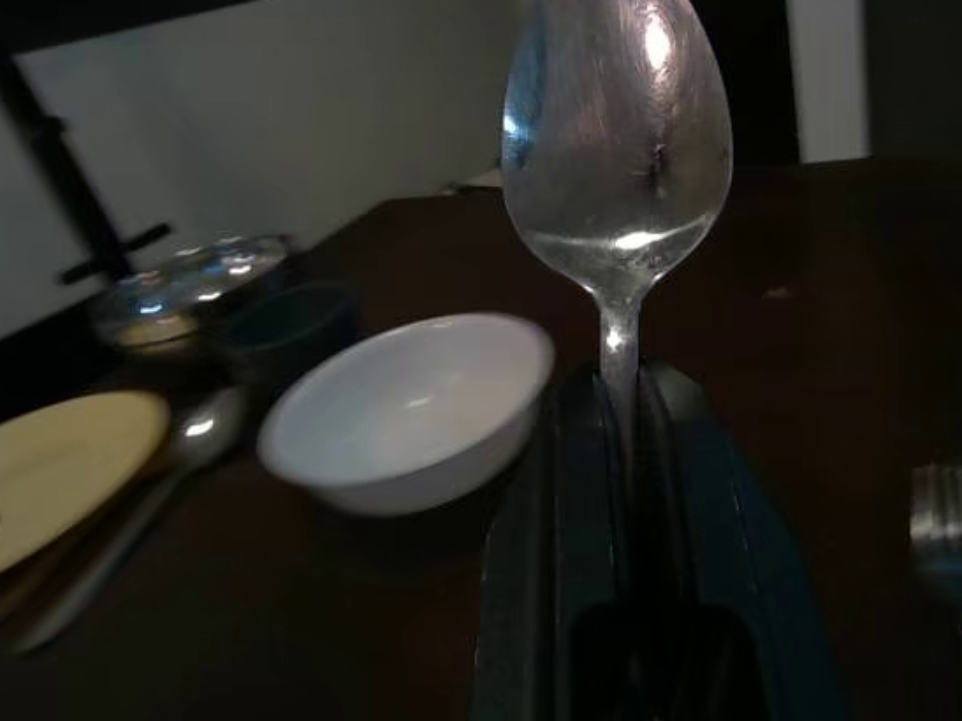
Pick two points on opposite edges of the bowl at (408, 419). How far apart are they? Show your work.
Real size ≈ 15.1 cm
Opposite edges: (281, 477), (552, 356)
Size in pixels = √((552 − 281)² + (477 − 356)²) = 297 px
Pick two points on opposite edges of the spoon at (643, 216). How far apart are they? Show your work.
Real size ≈ 3.8 cm
Opposite edges: (510, 216), (716, 216)
Size in pixels = 716 − 510 = 206 px
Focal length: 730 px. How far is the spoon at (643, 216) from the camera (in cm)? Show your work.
Distance from the camera = focal length × real size ÷ size in pixels = 730 × 3.8 ÷ 206 = 13.5 cm
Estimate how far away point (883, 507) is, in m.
0.306
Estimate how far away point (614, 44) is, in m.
0.124
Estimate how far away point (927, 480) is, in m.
0.314
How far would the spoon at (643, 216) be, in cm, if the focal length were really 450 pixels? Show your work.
Distance from the camera = focal length × real size ÷ size in pixels = 450 × 3.8 ÷ 206 = 8.3 cm
